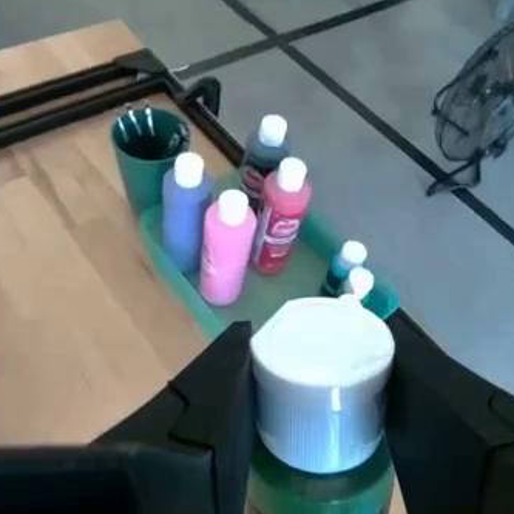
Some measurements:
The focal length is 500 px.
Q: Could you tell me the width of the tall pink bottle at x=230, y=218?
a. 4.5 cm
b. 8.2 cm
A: a. 4.5 cm
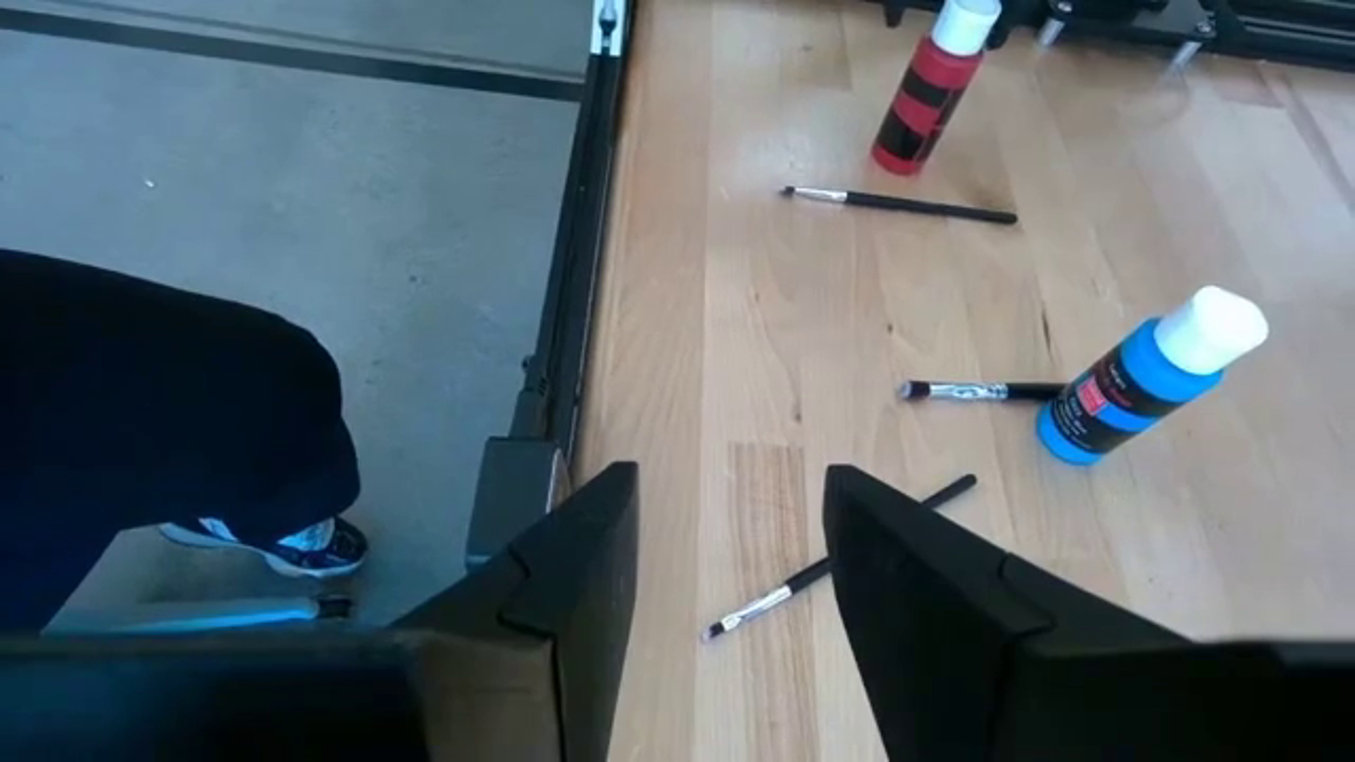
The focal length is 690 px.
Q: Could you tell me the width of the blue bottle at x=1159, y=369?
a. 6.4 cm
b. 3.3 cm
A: b. 3.3 cm
